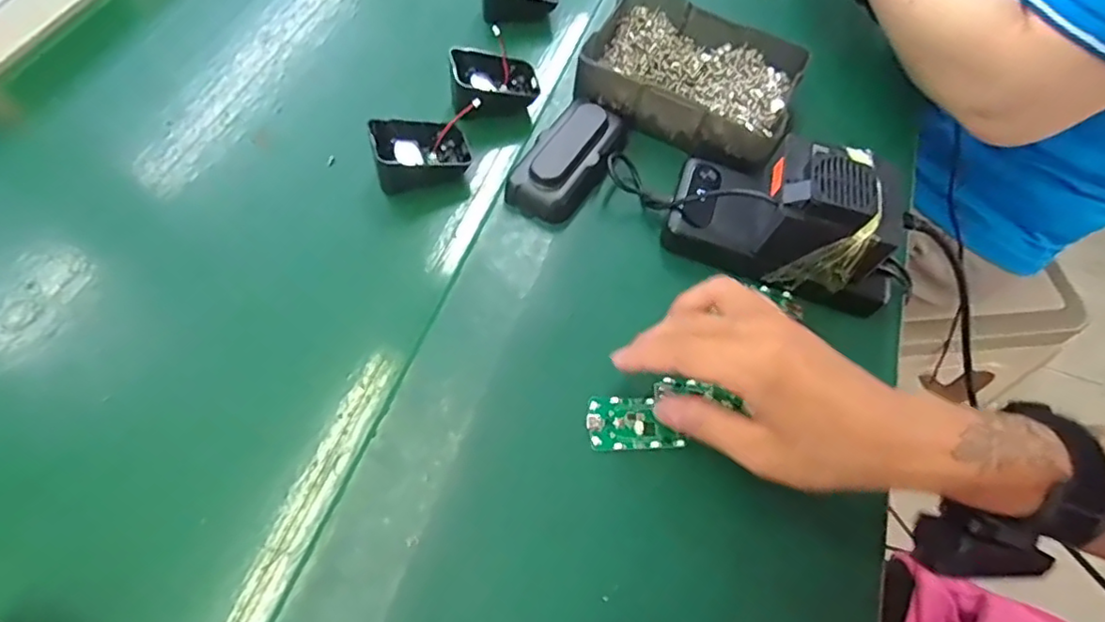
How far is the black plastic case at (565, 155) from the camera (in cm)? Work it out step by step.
Endpoints: (607, 110), (526, 215)
Actual size ≈ 9.7 cm
Size in the image = √((607 − 526)² + (215 − 110)²) = 133 px
Focal length ≈ 590 px
Depth = focal length × actual size / size in the image = 590 × 9.7 / 133 = 43.0 cm
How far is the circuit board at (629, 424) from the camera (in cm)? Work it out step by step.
Endpoints: (590, 441), (686, 438)
Actual size ≈ 5.8 cm
Size in the image = √((686 − 590)² + (441 − 438)²) = 96 px
Depth = focal length × actual size / size in the image = 590 × 5.8 / 96 = 35.6 cm
